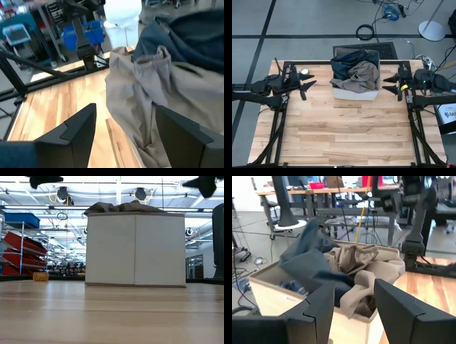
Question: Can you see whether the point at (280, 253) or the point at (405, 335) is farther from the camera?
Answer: the point at (280, 253)

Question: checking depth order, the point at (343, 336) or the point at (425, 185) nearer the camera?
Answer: the point at (343, 336)

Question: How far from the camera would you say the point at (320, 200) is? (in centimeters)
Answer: 269.5cm

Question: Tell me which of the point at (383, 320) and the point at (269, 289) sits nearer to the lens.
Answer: the point at (383, 320)

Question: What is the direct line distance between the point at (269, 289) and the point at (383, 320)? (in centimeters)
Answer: 28.8cm

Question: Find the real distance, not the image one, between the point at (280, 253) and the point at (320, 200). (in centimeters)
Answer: 121.2cm

